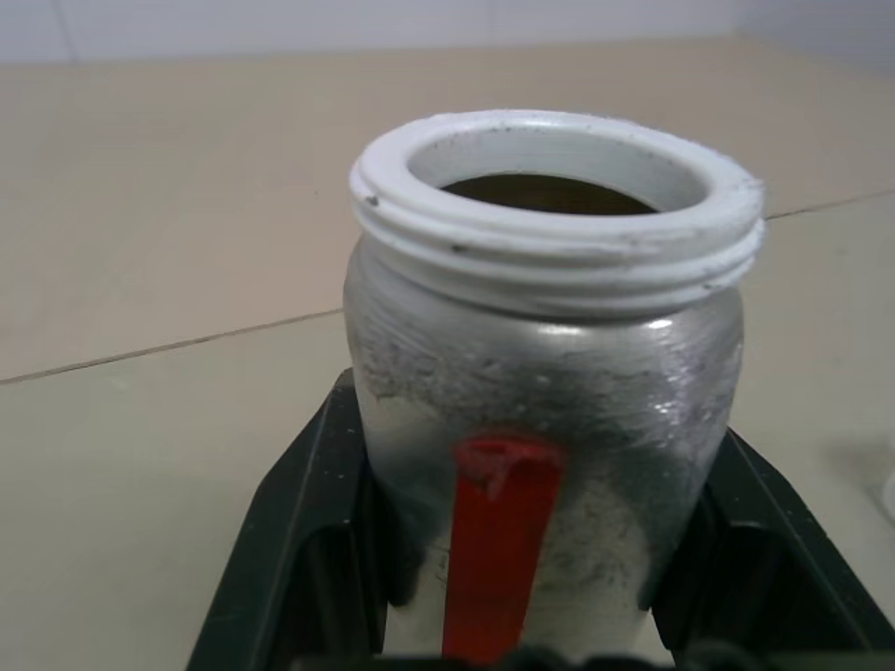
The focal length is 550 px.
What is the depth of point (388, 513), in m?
0.065
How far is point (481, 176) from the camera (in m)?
0.068
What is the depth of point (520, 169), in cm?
6.8
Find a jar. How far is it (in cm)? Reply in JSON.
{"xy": [546, 406], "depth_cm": 5.2}
